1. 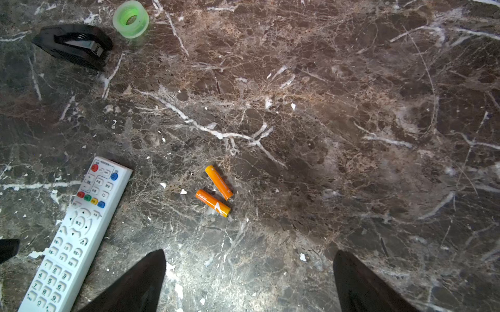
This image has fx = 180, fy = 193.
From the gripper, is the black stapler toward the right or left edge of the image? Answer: Left.
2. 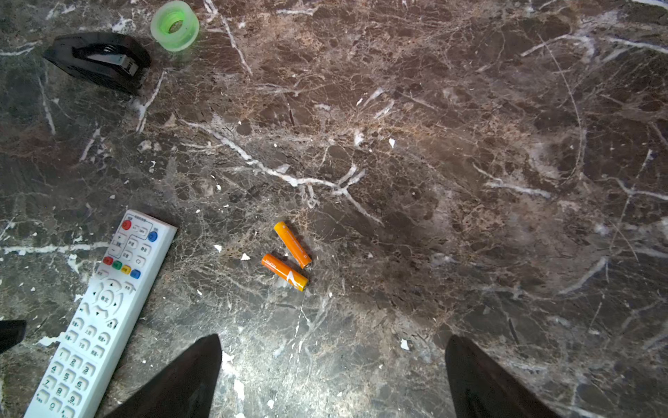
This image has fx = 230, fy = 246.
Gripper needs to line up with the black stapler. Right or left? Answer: Left.
